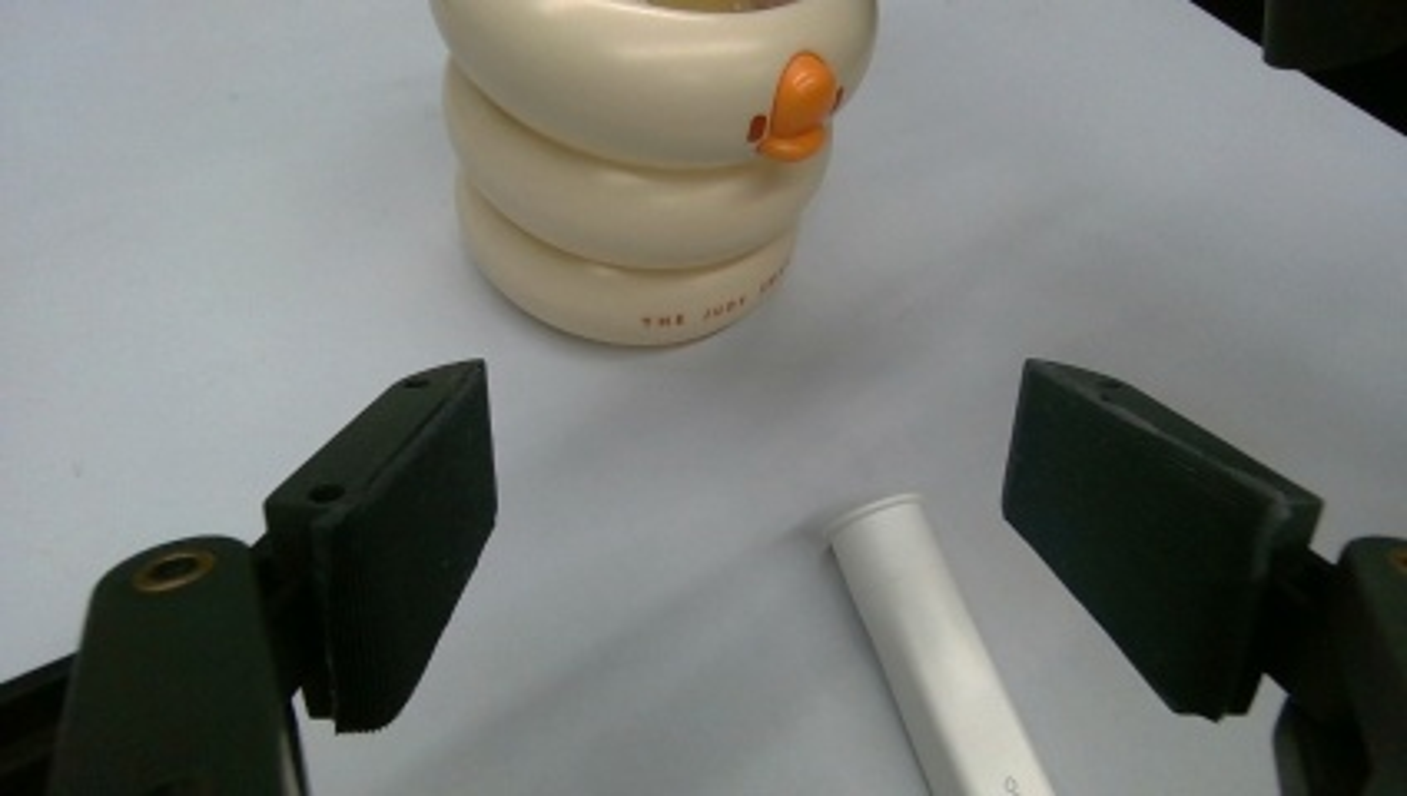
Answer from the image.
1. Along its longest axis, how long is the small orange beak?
21 millimetres
